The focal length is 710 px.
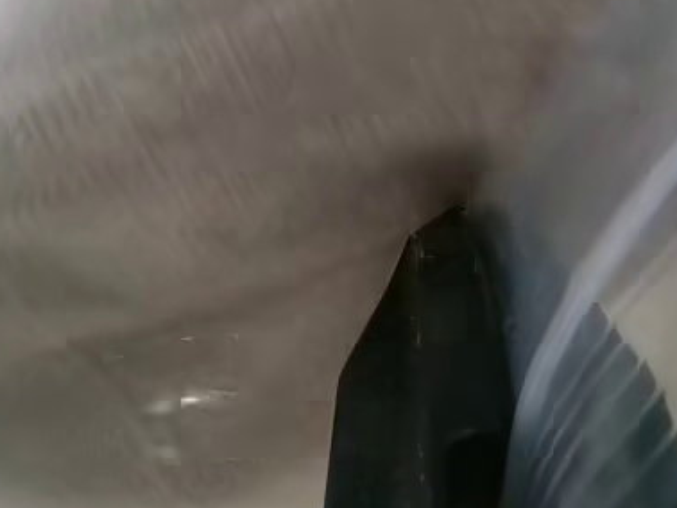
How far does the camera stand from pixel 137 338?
87 millimetres

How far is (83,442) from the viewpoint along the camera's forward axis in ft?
0.299

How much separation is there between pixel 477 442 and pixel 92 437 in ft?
0.171

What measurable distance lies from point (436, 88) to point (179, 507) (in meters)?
0.060

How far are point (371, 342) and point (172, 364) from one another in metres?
0.031

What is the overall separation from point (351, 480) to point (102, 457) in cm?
4.5

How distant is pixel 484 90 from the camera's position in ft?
0.249

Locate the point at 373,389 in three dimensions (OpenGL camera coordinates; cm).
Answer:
(0.3, -1.2, -6.5)

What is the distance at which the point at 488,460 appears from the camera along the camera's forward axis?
60mm

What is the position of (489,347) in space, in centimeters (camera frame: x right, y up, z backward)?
(1.4, -0.9, -6.6)

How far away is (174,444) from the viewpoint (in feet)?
0.303

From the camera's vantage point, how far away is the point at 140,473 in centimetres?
9.2

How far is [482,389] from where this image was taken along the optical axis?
6.3 centimetres

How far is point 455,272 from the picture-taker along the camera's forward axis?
2.87 inches

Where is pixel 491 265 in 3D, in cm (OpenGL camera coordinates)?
(1.7, -0.1, -7.6)

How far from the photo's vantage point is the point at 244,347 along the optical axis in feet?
0.295

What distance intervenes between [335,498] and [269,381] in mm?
35
